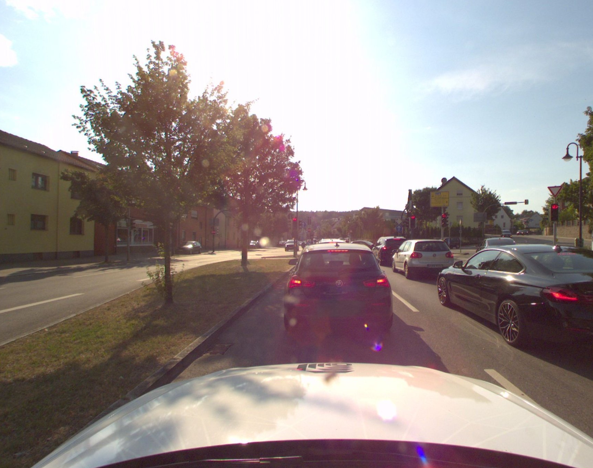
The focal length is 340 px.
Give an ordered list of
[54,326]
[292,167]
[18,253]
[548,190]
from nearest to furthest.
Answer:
1. [54,326]
2. [292,167]
3. [548,190]
4. [18,253]

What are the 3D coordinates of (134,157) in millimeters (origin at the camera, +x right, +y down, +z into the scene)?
(-3130, -1476, 6835)

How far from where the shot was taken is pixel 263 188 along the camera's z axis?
600 inches

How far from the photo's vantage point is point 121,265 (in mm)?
22291

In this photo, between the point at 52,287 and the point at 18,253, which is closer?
the point at 52,287

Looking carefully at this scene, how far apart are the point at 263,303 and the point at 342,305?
3.55 meters

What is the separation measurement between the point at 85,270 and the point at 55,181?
10.5m

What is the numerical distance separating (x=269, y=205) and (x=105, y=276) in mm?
8590

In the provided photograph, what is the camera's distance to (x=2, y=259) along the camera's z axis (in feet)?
70.6

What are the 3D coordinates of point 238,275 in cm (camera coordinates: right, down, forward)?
(-224, 164, 1363)

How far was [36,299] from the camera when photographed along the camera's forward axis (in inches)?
367

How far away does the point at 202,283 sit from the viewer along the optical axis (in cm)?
1102

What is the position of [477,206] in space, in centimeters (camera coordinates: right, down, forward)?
(3121, -472, 5535)

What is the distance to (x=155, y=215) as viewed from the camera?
108 feet

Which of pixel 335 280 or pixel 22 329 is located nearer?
pixel 335 280

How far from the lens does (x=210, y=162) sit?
7.48 meters

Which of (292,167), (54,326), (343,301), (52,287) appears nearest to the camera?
(343,301)

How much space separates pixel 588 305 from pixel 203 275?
490 inches

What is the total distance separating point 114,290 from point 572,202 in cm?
2952

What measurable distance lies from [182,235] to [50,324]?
42.0 meters

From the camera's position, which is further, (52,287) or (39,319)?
(52,287)

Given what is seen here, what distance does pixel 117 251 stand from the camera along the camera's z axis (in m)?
33.1

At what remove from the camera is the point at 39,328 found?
570 cm
